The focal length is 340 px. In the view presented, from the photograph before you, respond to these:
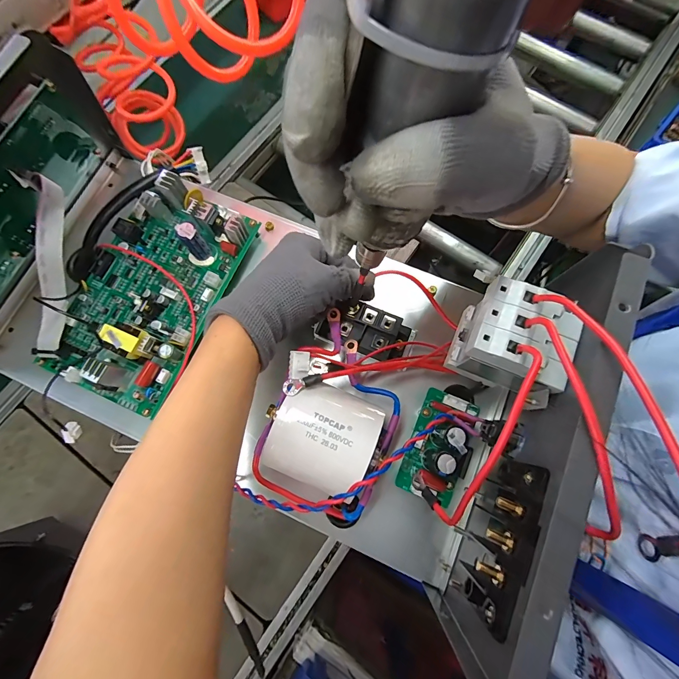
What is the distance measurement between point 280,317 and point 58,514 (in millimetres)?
621

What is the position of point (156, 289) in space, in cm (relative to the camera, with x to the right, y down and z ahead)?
(-17.4, -4.7, 32.4)

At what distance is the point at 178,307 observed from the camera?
31.7 cm

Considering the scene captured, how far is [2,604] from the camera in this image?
383mm

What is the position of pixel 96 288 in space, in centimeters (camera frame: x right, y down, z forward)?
(-23.2, -4.9, 32.5)

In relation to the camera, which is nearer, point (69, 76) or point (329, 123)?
point (329, 123)

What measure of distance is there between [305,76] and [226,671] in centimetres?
80.5

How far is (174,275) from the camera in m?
0.325

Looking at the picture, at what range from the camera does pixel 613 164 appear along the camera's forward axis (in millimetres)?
268

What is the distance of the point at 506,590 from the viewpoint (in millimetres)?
187

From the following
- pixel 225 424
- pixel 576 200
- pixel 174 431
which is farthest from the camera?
pixel 576 200

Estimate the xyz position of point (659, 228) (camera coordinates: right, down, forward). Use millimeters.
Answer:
(220, -76, 234)

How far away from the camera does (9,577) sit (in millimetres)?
413

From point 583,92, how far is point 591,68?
48mm

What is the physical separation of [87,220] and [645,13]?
4.645 ft

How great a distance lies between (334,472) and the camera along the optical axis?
233 millimetres

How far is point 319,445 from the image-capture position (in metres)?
0.232

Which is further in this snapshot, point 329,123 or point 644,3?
point 644,3

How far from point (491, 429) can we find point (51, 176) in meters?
0.488

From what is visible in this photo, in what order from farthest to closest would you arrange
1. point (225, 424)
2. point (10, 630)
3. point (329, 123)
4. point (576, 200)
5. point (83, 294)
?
1. point (10, 630)
2. point (83, 294)
3. point (576, 200)
4. point (225, 424)
5. point (329, 123)

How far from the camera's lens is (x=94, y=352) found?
30.6cm

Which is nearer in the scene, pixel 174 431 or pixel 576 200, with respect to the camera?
pixel 174 431

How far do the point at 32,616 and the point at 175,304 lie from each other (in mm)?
410
